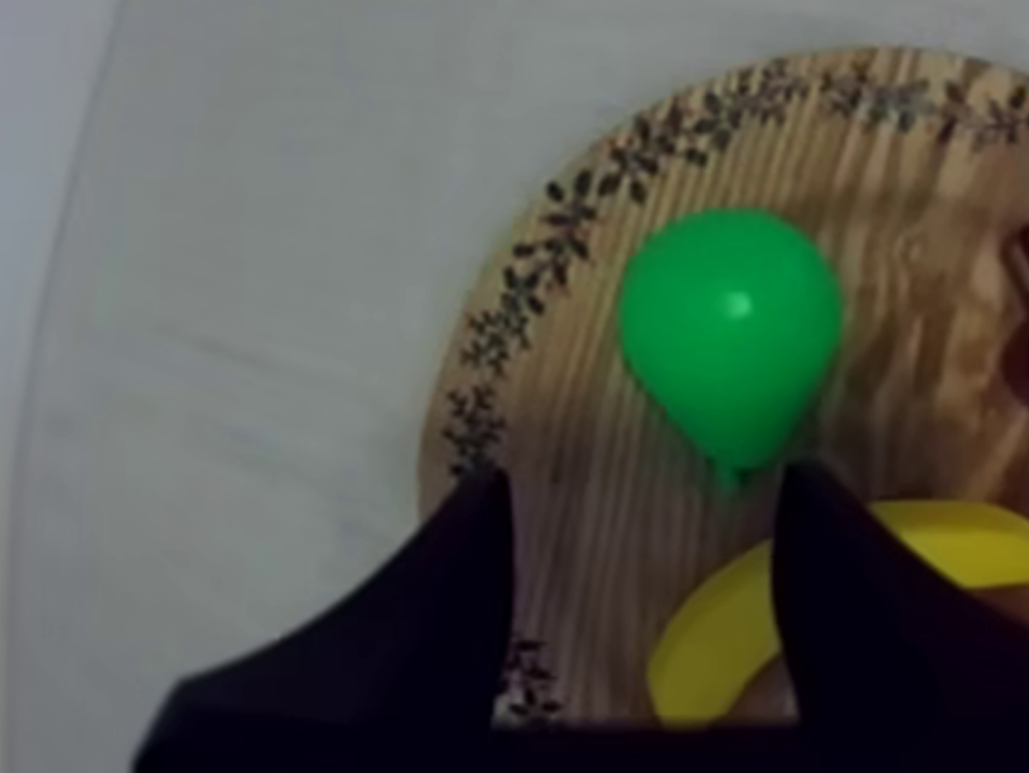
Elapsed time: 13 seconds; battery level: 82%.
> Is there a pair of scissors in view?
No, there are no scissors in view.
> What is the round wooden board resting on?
The round wooden board is resting on a pale, whitish-grey surface.
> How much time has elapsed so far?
13 seconds have elapsed.
> Check whether the width of the object at (730,329) is under 5 centimeters. Yes or no?
No
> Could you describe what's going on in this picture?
A dark two-fingered gripper reaches over a round wooden board decorated with a leafy border. On the board are a shiny green balloon-shaped object and a curved yellow object that looks like a banana, with part of something dark red at the right edge. The board sits on a pale surface.
